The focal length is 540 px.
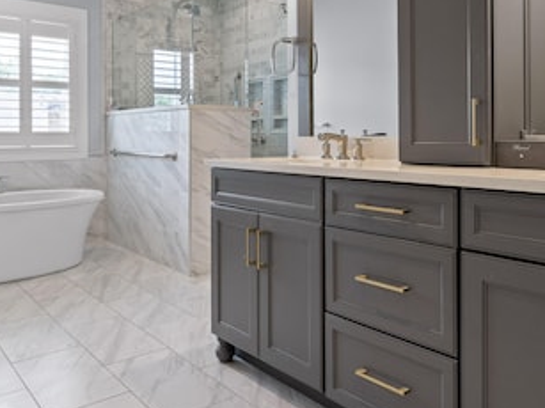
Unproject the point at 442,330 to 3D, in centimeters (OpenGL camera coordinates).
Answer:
(47, -34, -149)

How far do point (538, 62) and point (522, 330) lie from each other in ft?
3.05

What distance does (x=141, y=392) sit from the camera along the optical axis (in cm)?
225

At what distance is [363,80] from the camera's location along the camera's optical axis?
245 centimetres

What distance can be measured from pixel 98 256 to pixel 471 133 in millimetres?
3661

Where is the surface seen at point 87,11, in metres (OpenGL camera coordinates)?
(-1.71, 1.81, -5.01)

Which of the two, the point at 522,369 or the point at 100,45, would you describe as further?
the point at 100,45

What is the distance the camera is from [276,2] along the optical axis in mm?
4847

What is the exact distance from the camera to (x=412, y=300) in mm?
1567

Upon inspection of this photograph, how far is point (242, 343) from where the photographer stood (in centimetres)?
232

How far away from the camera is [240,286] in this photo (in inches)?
91.0

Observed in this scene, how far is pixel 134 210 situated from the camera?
4.76 m

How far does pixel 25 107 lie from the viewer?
4.81 meters

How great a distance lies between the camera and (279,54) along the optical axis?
10.5ft

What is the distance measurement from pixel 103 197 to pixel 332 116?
9.19ft

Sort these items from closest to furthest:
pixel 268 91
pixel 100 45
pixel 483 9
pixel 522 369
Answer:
1. pixel 522 369
2. pixel 483 9
3. pixel 268 91
4. pixel 100 45

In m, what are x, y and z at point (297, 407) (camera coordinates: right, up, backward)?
(0.10, -0.74, -2.09)

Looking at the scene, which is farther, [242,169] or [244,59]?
[244,59]

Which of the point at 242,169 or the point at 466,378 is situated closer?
the point at 466,378

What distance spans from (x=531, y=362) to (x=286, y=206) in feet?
3.23

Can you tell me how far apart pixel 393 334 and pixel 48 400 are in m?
1.38

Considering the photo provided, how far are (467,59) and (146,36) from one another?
4.03 metres

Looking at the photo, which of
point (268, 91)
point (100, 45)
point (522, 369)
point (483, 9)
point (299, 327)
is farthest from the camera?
point (100, 45)
